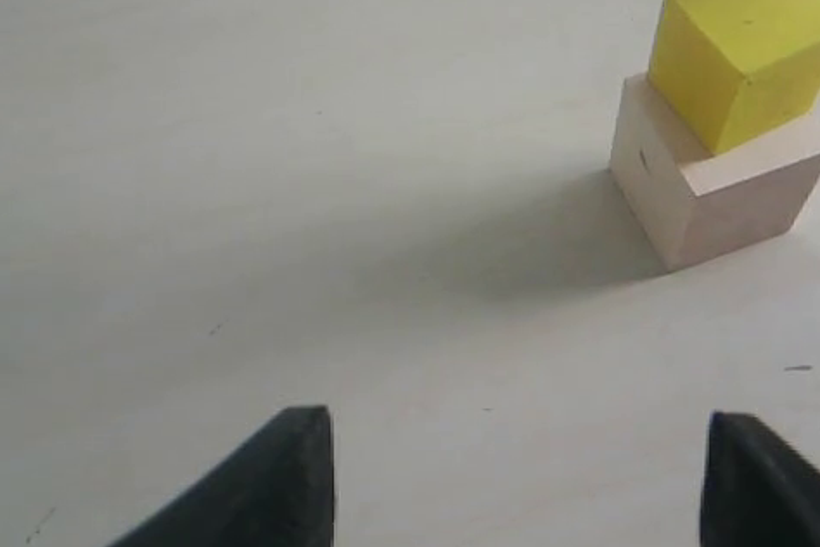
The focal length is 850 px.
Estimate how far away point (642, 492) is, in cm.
40.9
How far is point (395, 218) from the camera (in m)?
0.487
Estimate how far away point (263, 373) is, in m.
0.437
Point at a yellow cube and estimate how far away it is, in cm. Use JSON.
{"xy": [748, 42], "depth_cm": 37.5}
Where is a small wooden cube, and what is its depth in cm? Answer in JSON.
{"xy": [701, 206], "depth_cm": 41.7}
